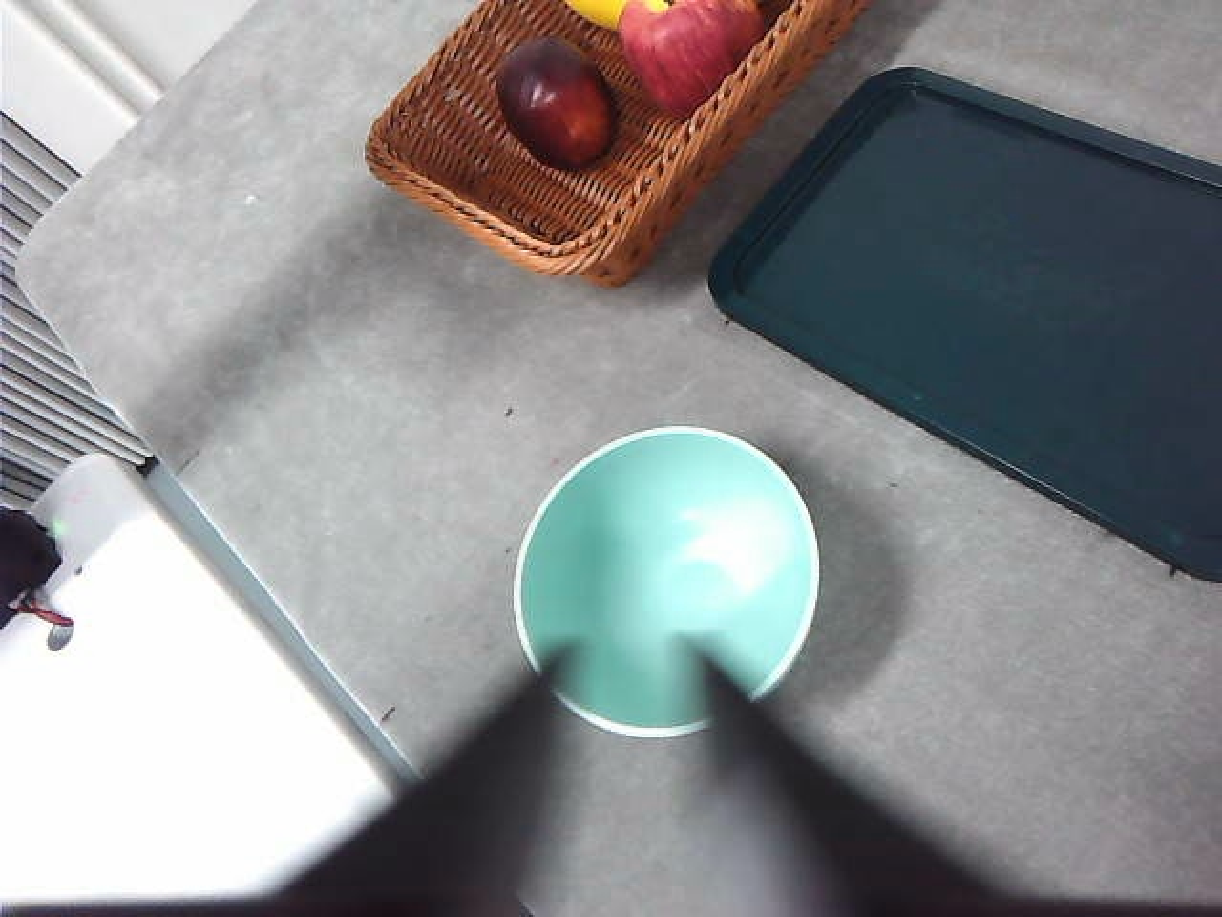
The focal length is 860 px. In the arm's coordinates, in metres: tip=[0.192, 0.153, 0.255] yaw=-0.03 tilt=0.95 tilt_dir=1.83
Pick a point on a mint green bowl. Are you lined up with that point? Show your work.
Mint green bowl: pixel (667, 574)
Where the gripper would land if lowered straight down: (861, 841)
Gap right in the image ~ -0.068 m
Gap up in the image ~ 0.108 m
Image right, in the arm's axes = (cos(yaw), sin(yaw)) = (cos(-0.03), sin(-0.03)) = (1.000, -0.030)
Image up, in the arm's axes = (-sin(yaw), cos(yaw)) = (0.030, 1.000)
Move = gap right * image right + gap up * image up = -0.068 * (1.000, -0.030) + 0.108 * (0.030, 1.000) = (-0.065, 0.110) m
New position = tip + move = (0.192, 0.153) + (-0.065, 0.110) = (0.127, 0.263) m
Length of the move = sqrt((-0.065)**2 + 0.110**2) = 0.128 m
Lined up (within 0.02 m)? 0.128 >= 0.02, so no
